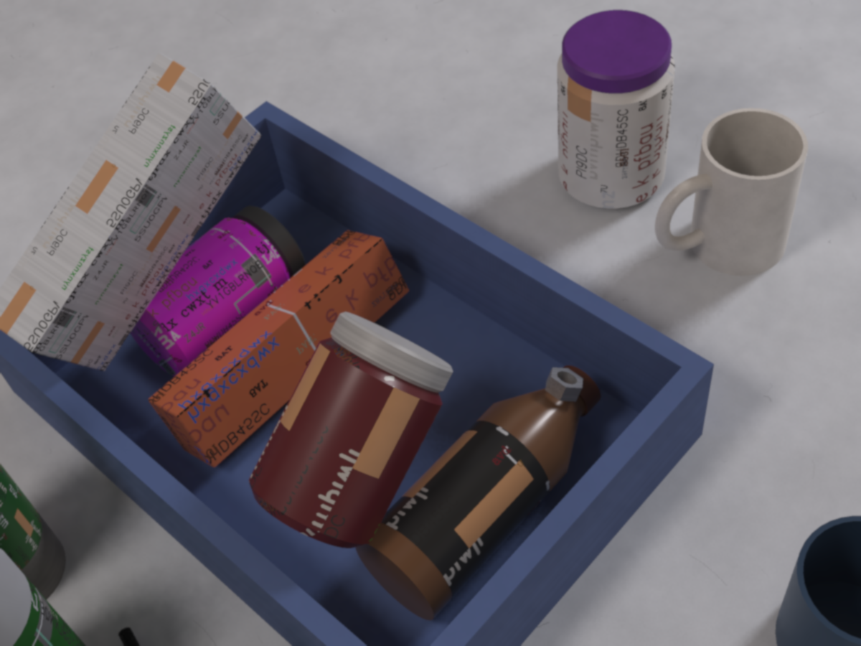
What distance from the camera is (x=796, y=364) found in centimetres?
72.5

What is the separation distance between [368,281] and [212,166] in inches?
5.05

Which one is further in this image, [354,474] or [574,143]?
[574,143]

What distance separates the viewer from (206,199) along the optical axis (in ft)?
2.312

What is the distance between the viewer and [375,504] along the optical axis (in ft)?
1.920

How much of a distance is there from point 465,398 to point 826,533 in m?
0.243

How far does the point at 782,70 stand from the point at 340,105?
354 mm

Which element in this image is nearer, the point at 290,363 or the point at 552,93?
the point at 290,363

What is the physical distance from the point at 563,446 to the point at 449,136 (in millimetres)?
328

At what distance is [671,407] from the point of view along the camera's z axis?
2.056ft

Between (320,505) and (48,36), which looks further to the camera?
(48,36)

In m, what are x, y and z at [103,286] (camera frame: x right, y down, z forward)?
(-0.189, -0.021, 0.655)

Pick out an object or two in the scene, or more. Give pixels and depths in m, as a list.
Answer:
- jar (349, 433): 0.570 m

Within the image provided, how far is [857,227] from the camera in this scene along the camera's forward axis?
2.592ft

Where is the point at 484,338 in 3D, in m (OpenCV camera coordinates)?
(0.036, 0.010, 0.759)

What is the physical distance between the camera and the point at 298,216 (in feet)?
2.775

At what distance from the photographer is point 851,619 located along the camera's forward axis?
61.6cm

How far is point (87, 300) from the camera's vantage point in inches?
25.54
